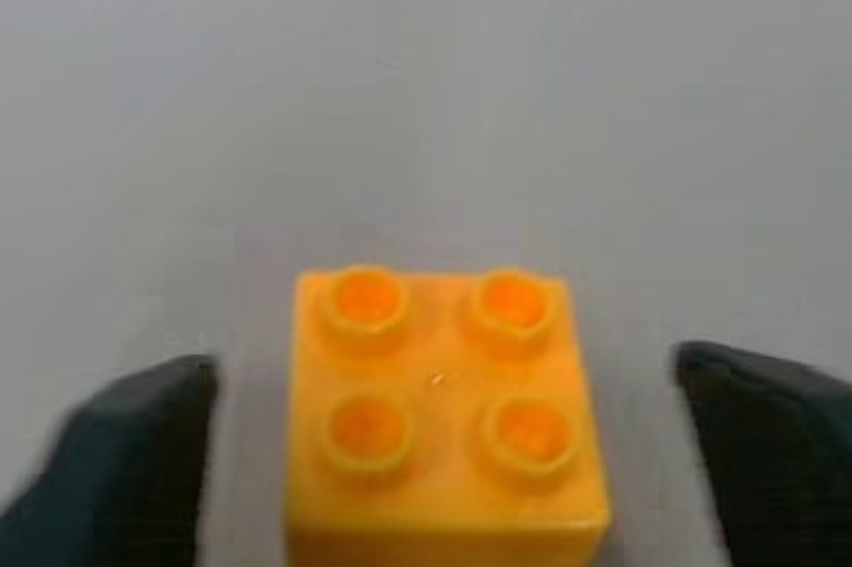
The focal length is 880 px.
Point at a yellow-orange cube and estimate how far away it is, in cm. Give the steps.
Pixel: (448, 492)
Edge pixels: (289, 456), (601, 461)
Apparent span = √((601 - 289)² + (461 - 456)²) = 312 px
Physical span ≈ 3.2 cm
Distance = focal length · physical span / apparent span = 880 · 3.2 / 312 = 9.0 cm
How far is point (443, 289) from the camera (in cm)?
10.4
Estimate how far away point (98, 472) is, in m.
0.070
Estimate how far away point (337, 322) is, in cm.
9.6
